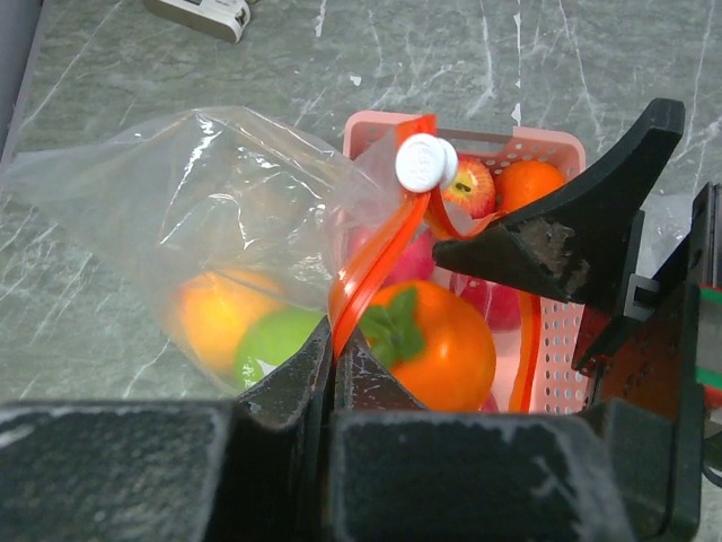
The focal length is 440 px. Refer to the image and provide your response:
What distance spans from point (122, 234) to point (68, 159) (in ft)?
0.314

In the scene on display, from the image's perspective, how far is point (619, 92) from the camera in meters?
0.496

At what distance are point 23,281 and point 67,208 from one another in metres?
0.076

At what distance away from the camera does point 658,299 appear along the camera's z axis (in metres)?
0.163

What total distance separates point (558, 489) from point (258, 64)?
0.504 metres

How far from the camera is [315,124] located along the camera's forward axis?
17.82 inches

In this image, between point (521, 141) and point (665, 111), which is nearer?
point (665, 111)

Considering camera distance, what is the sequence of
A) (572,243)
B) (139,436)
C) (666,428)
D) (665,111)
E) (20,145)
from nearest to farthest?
(139,436) → (666,428) → (665,111) → (572,243) → (20,145)

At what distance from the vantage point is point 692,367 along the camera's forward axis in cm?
10.7

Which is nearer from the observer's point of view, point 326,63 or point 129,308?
point 129,308

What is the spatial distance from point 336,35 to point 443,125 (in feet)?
0.630

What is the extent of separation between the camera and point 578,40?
50.5cm

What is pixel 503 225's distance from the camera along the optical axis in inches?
7.75

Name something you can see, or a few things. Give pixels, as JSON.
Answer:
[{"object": "crinkly clear plastic bag", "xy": [169, 181]}]

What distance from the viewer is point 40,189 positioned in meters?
0.412

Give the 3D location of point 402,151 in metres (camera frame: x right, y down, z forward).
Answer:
(0.011, -0.033, 0.118)

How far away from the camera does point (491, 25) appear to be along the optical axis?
49.7 cm

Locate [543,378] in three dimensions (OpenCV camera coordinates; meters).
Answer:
(0.160, 0.092, 0.385)
